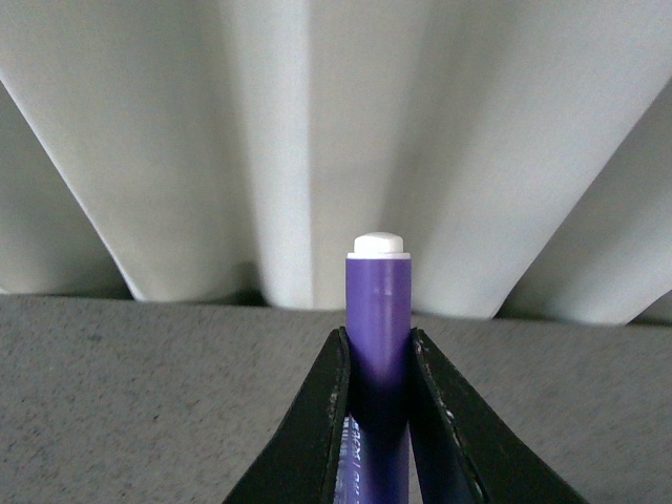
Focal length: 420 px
Depth-wise, the purple pen or the spot at pixel (523, 195): which comes first? Write "unknown" for anything that's not in the picture.
the purple pen
The spot at pixel (481, 130) and the spot at pixel (5, 226): distance? No need to be exact. Spell it out.
thirty-eight centimetres
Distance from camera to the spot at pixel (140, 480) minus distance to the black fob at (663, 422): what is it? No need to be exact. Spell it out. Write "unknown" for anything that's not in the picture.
unknown
What's the depth of the can in this frame? No need to be exact. Spell it out. Write "unknown" for anything that's not in the picture.
unknown
